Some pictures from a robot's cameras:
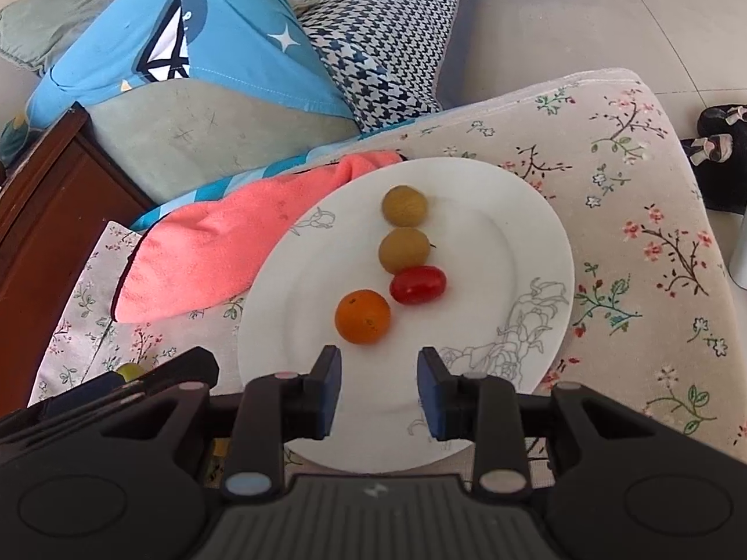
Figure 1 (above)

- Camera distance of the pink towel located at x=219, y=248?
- 338 millimeters
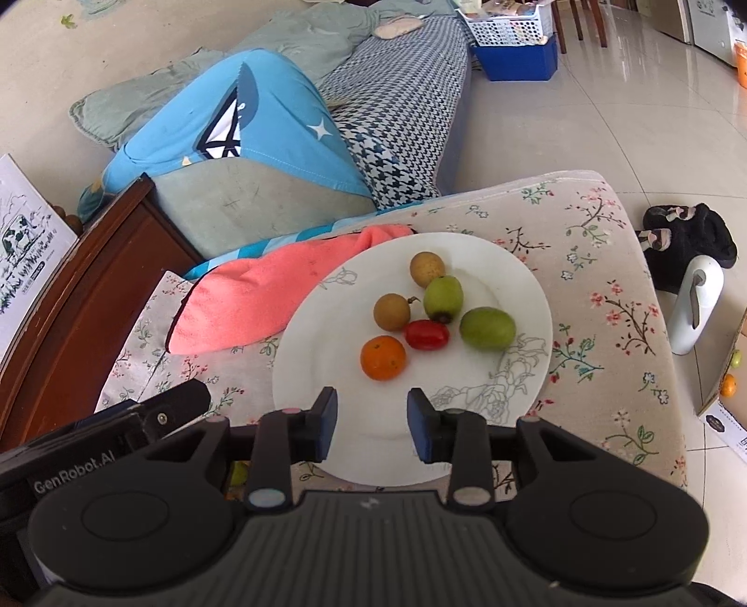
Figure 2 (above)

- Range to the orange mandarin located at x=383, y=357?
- 223 millimeters
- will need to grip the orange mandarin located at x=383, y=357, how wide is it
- 31 millimeters
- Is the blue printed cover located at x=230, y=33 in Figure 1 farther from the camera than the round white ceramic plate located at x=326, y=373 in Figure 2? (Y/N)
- Y
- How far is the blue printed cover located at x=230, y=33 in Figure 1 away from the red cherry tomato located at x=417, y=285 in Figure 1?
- 279 millimeters
